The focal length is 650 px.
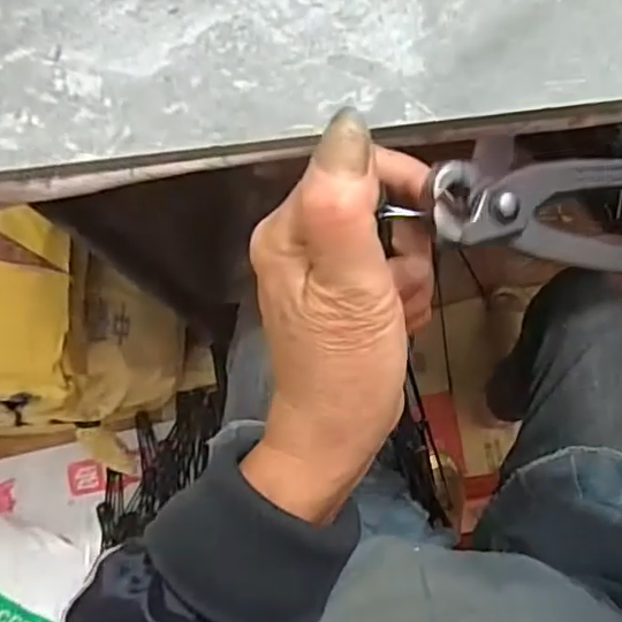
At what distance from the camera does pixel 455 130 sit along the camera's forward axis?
351 mm

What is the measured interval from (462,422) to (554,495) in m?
0.599

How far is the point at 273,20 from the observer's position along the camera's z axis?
359 millimetres

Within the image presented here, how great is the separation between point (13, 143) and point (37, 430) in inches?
29.46

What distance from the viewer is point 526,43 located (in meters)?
0.342

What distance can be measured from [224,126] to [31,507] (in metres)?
0.985

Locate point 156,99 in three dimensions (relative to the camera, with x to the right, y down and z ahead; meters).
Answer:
(-0.071, -0.103, 0.356)

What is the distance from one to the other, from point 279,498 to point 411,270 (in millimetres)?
97

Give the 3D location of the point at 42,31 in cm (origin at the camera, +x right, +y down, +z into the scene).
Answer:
(-12.7, -13.6, 37.1)

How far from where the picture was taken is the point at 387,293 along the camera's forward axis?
0.219 meters

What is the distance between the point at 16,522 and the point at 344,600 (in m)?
0.837

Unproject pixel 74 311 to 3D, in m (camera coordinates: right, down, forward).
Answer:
(-0.267, 0.006, 0.843)

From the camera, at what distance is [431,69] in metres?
0.343

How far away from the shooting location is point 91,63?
36.3 cm

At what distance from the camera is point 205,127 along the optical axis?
0.347 metres

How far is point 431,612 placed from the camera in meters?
0.341

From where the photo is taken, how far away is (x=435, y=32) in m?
0.348
